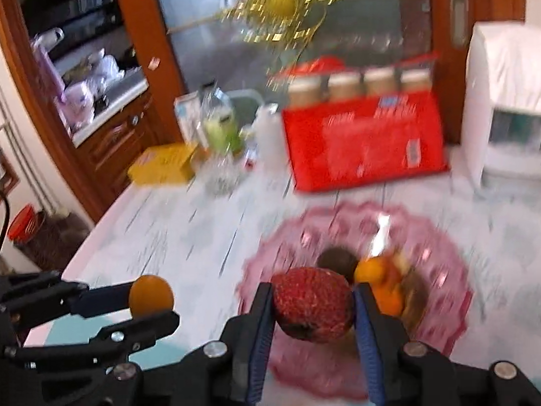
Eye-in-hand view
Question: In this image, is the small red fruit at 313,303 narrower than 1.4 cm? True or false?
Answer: false

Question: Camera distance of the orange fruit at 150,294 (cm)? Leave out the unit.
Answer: 16.1

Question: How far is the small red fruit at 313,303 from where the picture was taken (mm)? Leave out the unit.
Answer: 106

